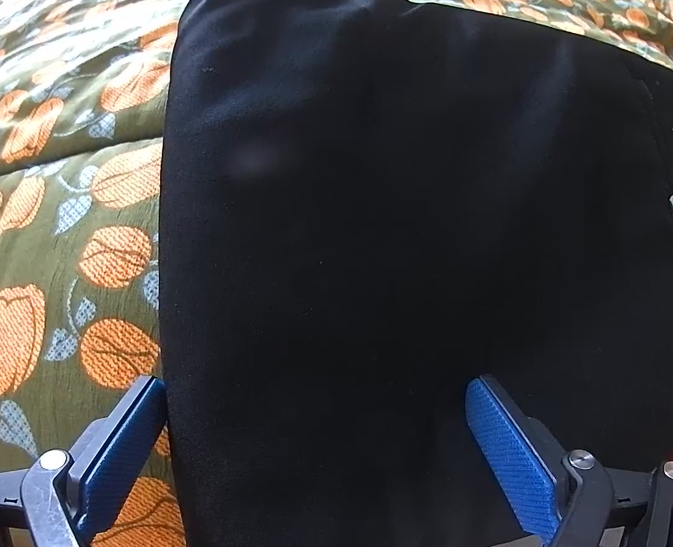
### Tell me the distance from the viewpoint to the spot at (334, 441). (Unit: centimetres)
About 10 centimetres.

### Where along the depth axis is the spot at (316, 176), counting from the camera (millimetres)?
Roughly 112 millimetres.

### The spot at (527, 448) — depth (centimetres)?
It's roughly 7 centimetres from the lens.

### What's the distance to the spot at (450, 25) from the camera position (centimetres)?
About 13 centimetres.

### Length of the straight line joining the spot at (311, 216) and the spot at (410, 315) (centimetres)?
My estimate is 4 centimetres.

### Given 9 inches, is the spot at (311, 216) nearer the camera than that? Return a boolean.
true

